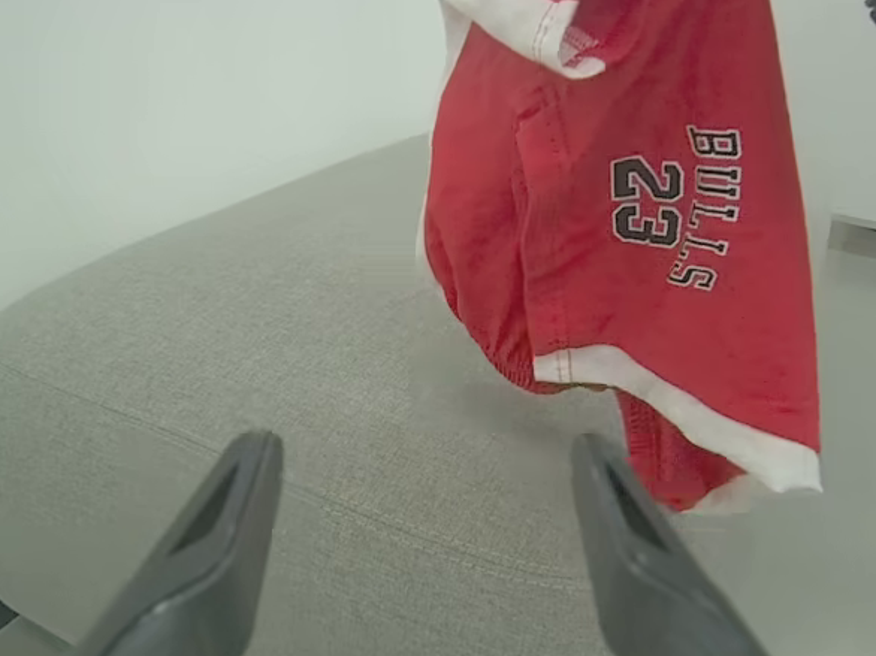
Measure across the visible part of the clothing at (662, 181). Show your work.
True size ≈ 15.7 cm
Opposite edges: (426, 204), (795, 169)
Size in the image = √((795 − 426)² + (204 − 169)²) = 371 px
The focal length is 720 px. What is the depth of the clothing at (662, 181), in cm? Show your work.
Depth = focal length × true size / size in the image = 720 × 15.7 / 371 = 30.5 cm
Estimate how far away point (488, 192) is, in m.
0.321
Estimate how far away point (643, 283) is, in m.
0.298
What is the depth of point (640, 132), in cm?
27.0
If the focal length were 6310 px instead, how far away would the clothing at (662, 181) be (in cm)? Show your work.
Depth = focal length × true size / size in the image = 6310 × 15.7 / 371 = 267.0 cm
